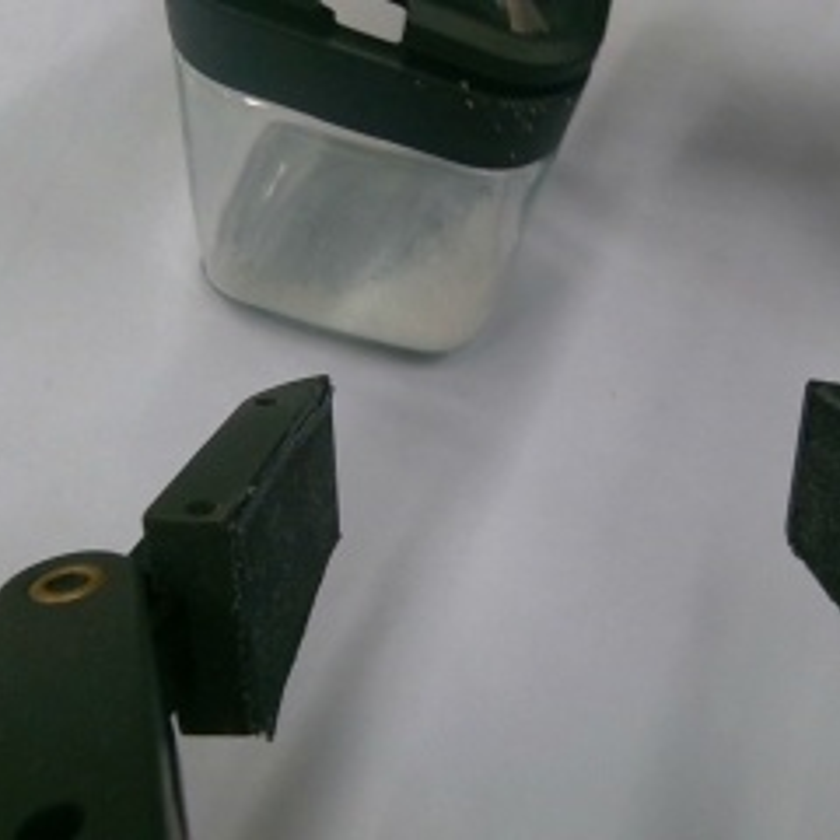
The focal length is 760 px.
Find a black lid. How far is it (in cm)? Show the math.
Location: (467, 92)
Opposite edges: (229, 84), (582, 84)
Apparent size = 582 − 229 = 353 px
Actual size ≈ 6.0 cm
Distance from the camera = focal length × actual size ÷ apparent size = 760 × 6.0 ÷ 353 = 12.9 cm
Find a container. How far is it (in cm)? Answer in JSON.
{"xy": [372, 141], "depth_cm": 13.4}
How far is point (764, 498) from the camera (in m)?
0.194
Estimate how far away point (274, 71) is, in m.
0.125
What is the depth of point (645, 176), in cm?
23.8
